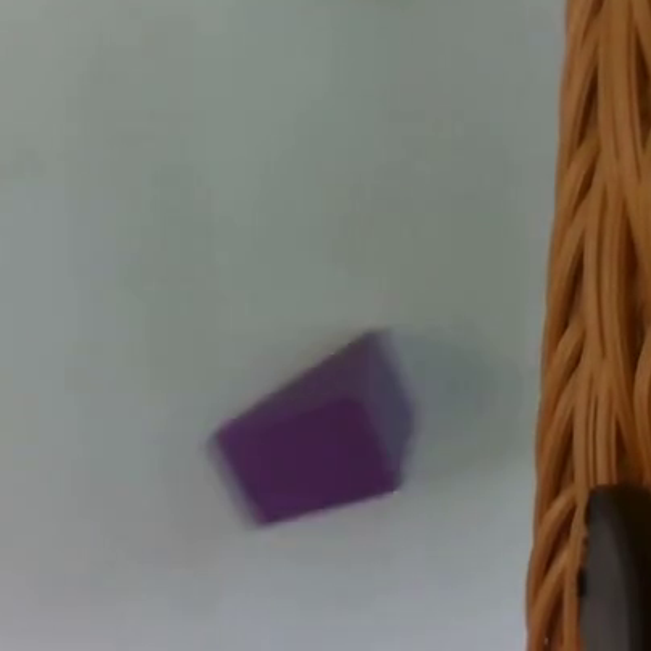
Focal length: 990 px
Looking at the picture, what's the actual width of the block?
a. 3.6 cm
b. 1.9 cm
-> a
